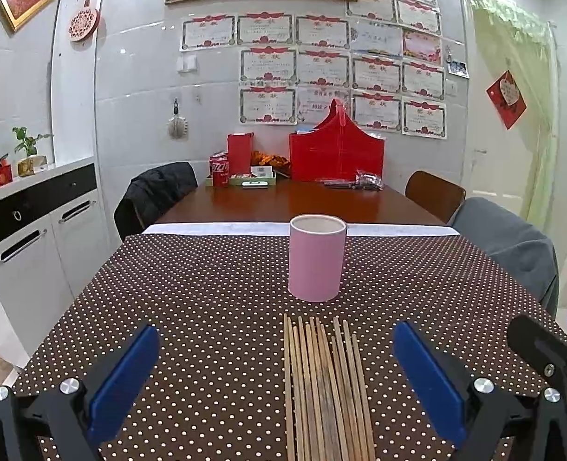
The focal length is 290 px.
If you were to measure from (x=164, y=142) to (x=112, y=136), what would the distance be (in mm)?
323

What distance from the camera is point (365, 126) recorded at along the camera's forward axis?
1.32m

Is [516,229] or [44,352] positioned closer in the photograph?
[44,352]

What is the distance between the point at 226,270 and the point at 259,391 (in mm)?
259

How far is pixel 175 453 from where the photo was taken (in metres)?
0.18

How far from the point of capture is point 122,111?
1.25 metres

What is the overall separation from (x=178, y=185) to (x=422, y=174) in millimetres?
1053

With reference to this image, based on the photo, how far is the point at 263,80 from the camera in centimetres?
123.5

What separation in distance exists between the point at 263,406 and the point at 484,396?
23.1cm

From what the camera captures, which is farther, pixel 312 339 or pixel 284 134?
pixel 284 134

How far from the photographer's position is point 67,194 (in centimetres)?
108.6

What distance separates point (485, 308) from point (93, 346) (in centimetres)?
57.7

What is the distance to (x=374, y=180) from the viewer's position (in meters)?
1.15

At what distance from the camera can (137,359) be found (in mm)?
84

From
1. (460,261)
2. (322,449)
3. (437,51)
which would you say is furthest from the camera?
(437,51)

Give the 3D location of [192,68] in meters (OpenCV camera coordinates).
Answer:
(-0.439, -0.802, 1.195)

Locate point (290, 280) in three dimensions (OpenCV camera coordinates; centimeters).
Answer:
(1.0, 7.4, 42.2)

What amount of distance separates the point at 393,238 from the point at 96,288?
2.032ft

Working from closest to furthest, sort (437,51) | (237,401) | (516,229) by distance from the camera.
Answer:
(237,401), (516,229), (437,51)

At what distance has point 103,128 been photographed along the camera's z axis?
1.27 m

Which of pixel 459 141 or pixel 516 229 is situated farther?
pixel 459 141

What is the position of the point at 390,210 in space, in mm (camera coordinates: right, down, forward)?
(335, -64, 849)

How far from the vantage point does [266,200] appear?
0.92 meters
